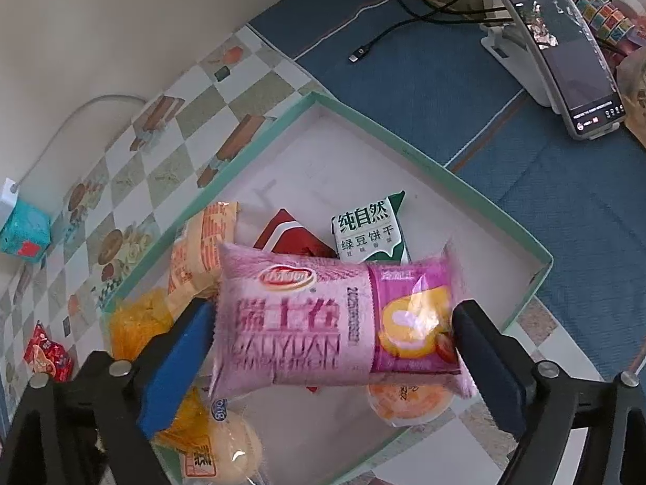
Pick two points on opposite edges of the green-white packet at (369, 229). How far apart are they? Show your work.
Physical span ≈ 4.2 cm
Edges: (332, 232), (399, 227)
Apparent span = √((399 − 332)² + (232 − 227)²) = 67 px
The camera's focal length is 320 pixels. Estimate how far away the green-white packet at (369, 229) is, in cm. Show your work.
Depth = focal length × physical span ÷ apparent span = 320 × 4.2 ÷ 67 = 20.1 cm
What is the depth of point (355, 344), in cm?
9.3
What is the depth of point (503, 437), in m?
0.139
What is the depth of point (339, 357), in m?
0.093
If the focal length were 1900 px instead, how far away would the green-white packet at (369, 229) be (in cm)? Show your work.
Depth = focal length × physical span ÷ apparent span = 1900 × 4.2 ÷ 67 = 119.1 cm
